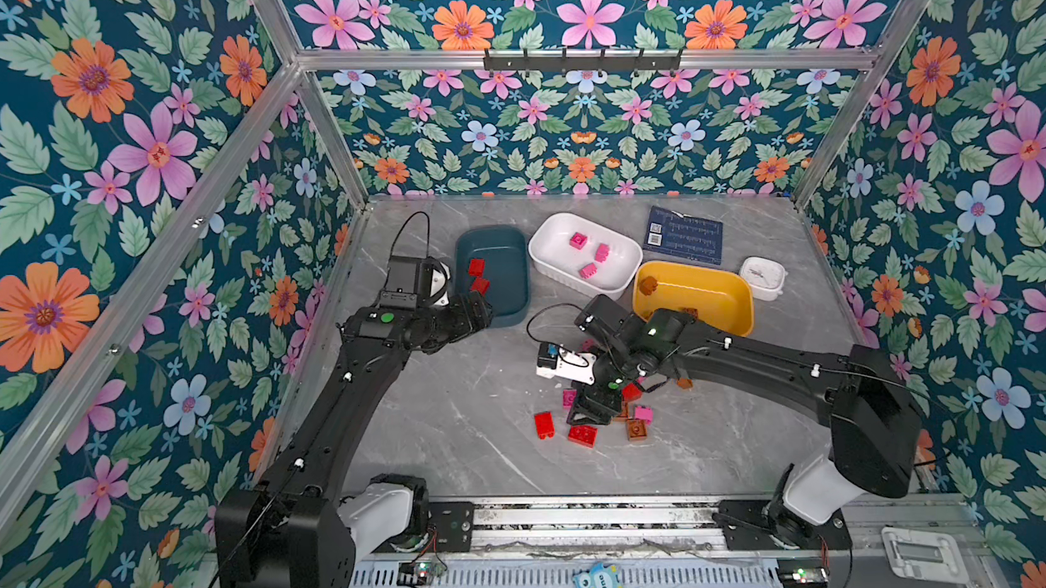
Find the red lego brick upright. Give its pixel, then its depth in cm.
(544, 421), 85.4 cm
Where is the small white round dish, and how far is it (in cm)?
(766, 277), 102.4 cm
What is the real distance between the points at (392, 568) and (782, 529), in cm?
59.1
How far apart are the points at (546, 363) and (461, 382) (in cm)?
29.1
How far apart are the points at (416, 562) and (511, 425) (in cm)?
24.9
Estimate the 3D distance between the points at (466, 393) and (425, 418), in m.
0.086
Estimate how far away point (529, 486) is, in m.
0.798
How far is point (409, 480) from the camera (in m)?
0.667
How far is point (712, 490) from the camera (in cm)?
79.3
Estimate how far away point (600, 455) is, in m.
0.828
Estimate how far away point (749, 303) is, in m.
0.945
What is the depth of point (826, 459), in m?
0.529
